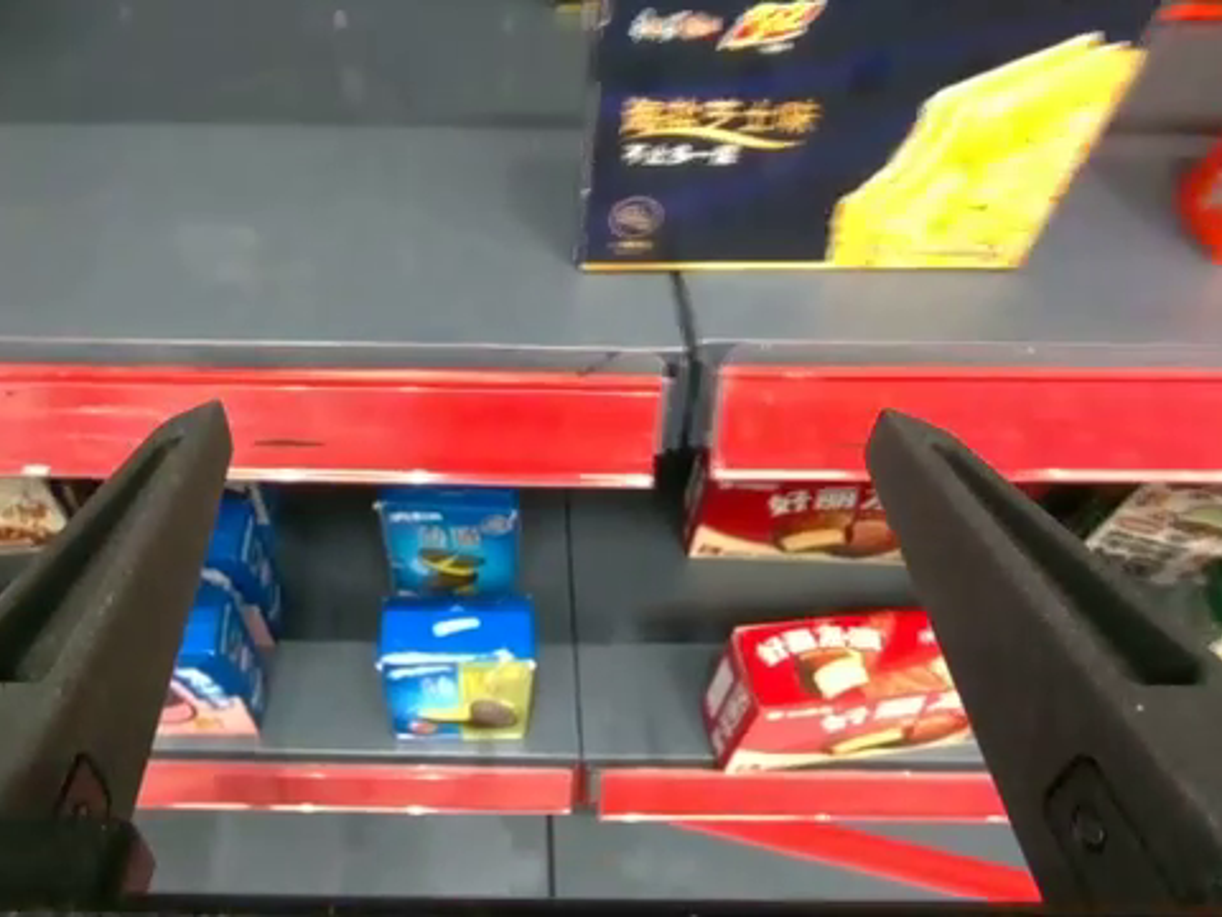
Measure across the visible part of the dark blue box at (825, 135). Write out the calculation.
Physical size: about 15.3 cm
Endpoints: (589, 135), (1098, 135)
Size in the image = 1098 - 589 = 509 px
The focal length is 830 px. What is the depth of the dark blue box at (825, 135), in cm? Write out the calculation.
Distance from the camera = focal length * physical size / size in the image = 830 * 15.3 / 509 = 24.9 cm
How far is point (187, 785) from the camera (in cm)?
60.7
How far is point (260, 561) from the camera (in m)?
0.62
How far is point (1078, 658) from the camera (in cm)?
7.9
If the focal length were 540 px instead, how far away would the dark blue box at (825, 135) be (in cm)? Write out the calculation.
Distance from the camera = focal length * physical size / size in the image = 540 * 15.3 / 509 = 16.2 cm
